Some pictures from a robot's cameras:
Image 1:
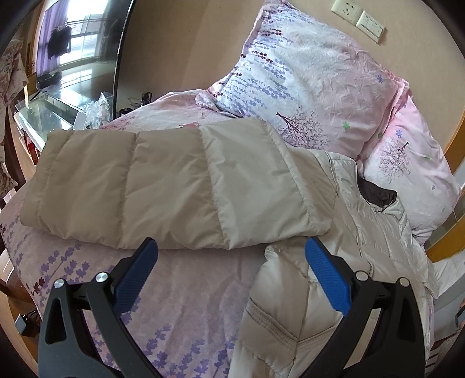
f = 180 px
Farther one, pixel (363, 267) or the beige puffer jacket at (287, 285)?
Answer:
pixel (363, 267)
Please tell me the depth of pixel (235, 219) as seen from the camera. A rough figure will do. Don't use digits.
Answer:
one hundred sixty-three millimetres
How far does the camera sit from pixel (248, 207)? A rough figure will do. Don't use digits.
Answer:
one hundred seventy millimetres
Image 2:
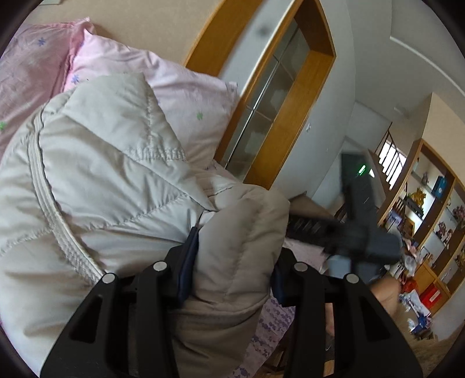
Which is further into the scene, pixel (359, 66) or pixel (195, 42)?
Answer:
pixel (359, 66)
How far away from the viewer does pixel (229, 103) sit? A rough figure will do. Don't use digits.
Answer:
five hundred nine millimetres
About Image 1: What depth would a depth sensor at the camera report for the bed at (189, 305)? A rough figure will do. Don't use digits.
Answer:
one hundred twenty-four millimetres
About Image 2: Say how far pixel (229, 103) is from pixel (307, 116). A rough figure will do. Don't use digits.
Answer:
one thousand four hundred seventy-nine millimetres
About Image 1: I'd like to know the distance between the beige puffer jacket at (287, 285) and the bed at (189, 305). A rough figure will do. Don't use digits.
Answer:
eighty-two millimetres
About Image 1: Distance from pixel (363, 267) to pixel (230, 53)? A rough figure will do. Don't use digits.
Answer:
six hundred nine millimetres
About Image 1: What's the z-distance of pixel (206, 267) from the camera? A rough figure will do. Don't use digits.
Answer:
one hundred fifty-four millimetres
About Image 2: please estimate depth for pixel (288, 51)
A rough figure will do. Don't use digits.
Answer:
one thousand two hundred thirty-three millimetres
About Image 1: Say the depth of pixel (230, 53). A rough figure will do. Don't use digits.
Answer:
four hundred thirty-seven millimetres
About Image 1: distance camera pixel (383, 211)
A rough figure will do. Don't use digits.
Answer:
three hundred sixty-five millimetres
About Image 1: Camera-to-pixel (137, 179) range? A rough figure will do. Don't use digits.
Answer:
one hundred sixty-six millimetres
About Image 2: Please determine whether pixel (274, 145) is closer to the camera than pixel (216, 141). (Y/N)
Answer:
N
